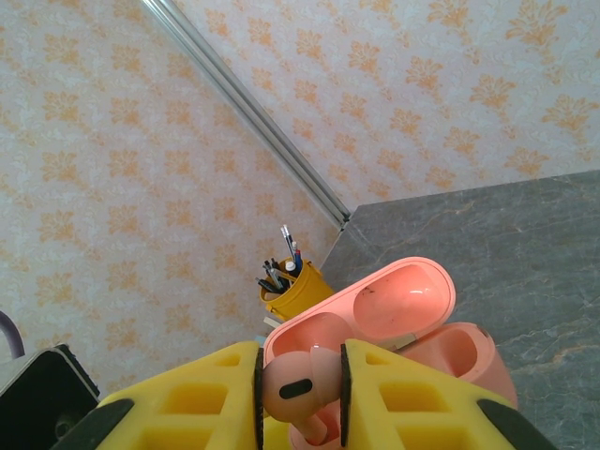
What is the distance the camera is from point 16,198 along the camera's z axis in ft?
1.735

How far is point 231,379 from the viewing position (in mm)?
71

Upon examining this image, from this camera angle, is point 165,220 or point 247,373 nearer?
point 247,373

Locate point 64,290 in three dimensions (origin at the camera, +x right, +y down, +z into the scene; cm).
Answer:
(-36.7, 10.5, 55.7)

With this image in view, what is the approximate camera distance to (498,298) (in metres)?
0.452

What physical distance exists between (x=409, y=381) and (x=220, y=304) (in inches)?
26.68

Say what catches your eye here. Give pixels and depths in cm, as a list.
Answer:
- small coral-pink stemmed earbud (297, 382): 8.3 cm
- yellow round cup (298, 292): 56.7 cm

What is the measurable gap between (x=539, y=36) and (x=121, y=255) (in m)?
0.662

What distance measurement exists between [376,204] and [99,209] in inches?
20.92

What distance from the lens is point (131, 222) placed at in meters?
0.623

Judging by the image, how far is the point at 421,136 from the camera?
0.606 meters

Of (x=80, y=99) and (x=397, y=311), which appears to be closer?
(x=397, y=311)

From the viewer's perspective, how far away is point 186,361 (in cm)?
66.0

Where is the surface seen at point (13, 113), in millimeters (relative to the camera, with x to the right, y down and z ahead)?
(-428, -159, 535)

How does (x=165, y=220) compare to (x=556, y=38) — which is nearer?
(x=556, y=38)

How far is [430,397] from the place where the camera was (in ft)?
0.225

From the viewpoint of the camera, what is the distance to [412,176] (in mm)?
687
